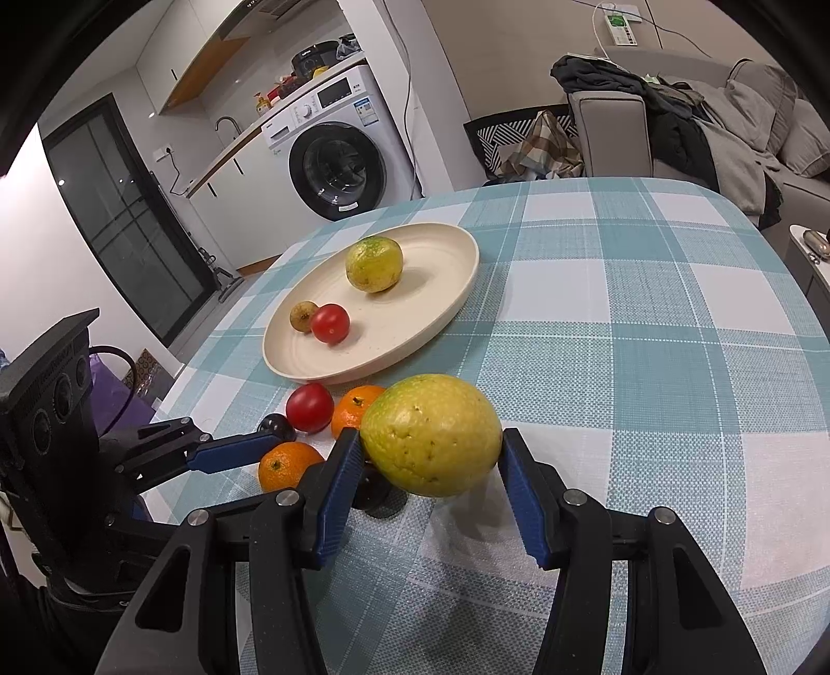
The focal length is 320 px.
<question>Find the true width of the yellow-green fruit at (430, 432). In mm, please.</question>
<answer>44 millimeters, roughly.</answer>
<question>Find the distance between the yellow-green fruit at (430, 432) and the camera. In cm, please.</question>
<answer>It's roughly 9.8 centimeters from the lens.</answer>
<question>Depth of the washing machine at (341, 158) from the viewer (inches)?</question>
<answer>The depth is 49.5 inches.</answer>
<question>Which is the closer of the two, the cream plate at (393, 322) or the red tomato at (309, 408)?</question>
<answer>The red tomato is closest.</answer>
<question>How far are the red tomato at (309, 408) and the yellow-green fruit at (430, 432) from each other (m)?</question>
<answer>I'd say 0.109 meters.</answer>
